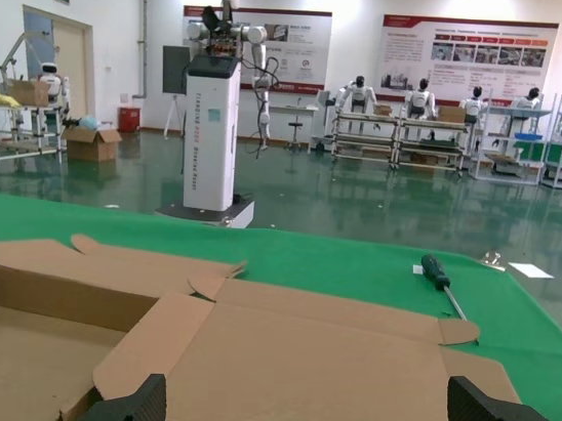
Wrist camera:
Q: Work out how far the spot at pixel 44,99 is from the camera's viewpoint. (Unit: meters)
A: 4.77 m
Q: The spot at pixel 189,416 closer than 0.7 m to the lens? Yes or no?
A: Yes
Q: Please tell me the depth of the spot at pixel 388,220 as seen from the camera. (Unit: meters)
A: 3.69 m
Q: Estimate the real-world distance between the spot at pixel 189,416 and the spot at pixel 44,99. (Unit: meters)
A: 5.48 m
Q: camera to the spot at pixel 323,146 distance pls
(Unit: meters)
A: 6.62 m
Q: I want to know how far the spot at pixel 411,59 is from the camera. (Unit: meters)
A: 6.25 m
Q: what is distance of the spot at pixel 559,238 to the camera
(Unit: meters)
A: 3.62 m
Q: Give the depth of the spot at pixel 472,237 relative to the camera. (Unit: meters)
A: 3.46 m
